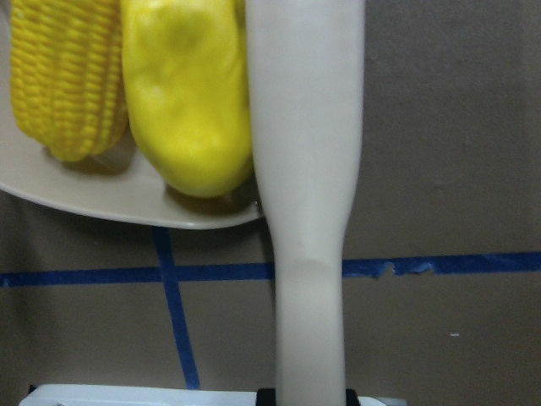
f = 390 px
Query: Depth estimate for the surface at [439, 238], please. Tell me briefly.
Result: The surface at [439, 238] sits about 19.3 centimeters away.
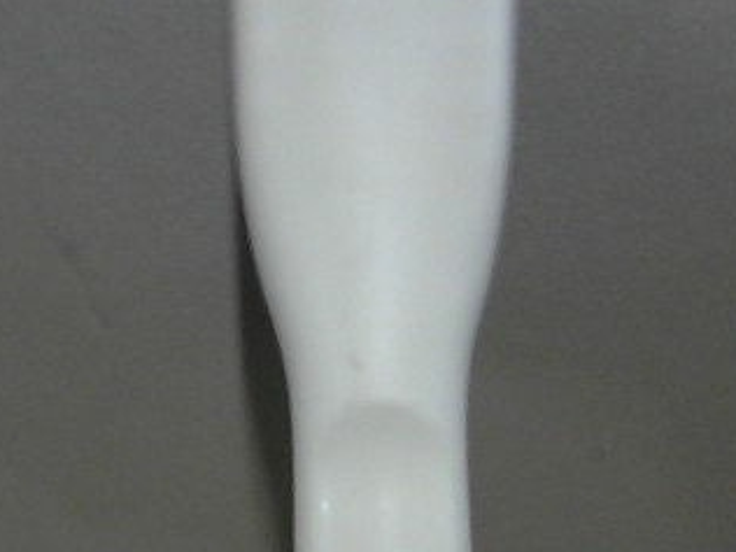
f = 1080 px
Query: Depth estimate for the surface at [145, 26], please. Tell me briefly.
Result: The surface at [145, 26] sits about 20.4 centimeters away.
